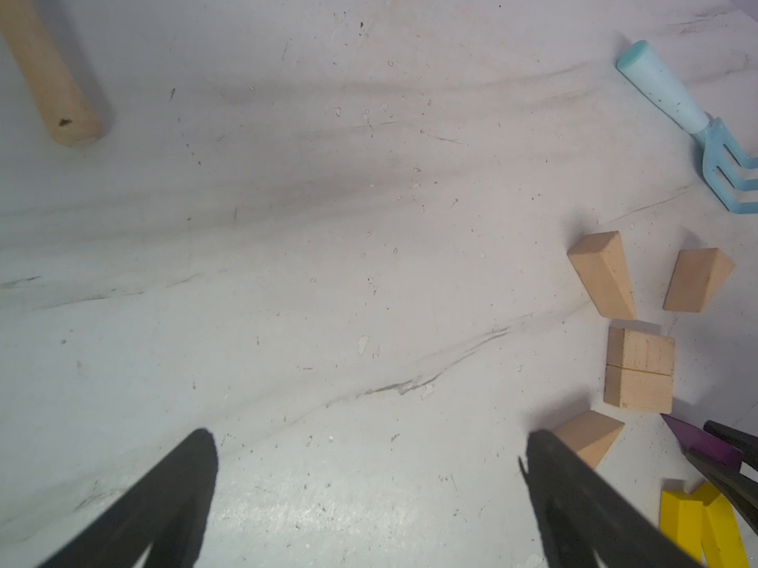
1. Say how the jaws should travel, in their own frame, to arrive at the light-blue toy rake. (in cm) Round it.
23 centimetres right; 8 centimetres up; 28 centimetres forward
